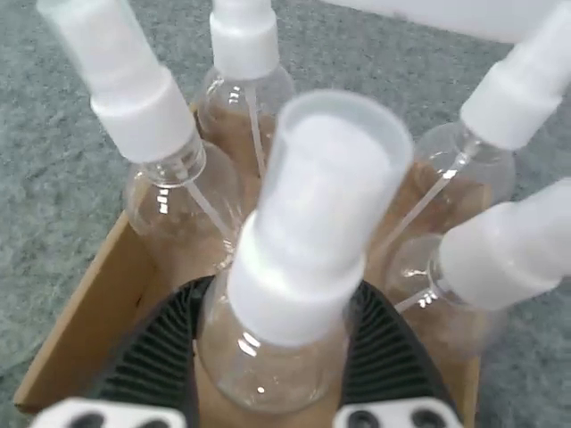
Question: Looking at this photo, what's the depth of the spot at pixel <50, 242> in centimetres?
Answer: 23.2cm

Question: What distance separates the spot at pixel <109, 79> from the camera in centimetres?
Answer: 10.5cm

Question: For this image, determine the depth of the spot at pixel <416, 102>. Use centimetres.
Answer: 30.3cm

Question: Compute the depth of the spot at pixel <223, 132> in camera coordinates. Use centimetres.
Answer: 17.4cm

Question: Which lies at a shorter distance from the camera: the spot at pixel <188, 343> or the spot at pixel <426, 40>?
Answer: the spot at pixel <188, 343>

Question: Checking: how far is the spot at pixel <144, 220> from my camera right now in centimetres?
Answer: 14.5cm

